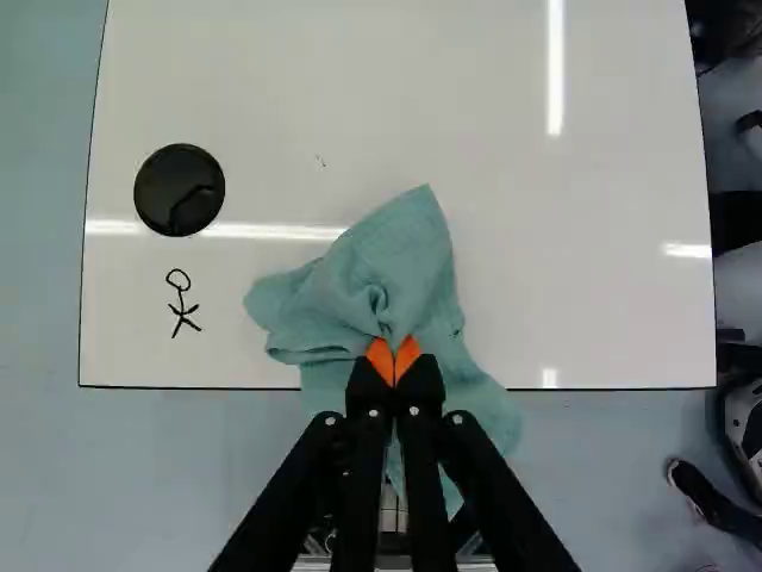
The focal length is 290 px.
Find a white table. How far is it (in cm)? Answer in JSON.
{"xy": [476, 119], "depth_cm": 27.0}
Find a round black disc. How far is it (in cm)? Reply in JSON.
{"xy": [177, 192], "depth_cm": 27.1}
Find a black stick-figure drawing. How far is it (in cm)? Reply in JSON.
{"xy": [182, 303], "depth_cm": 27.0}
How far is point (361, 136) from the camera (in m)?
0.272
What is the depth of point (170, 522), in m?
1.008
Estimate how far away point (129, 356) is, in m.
0.269
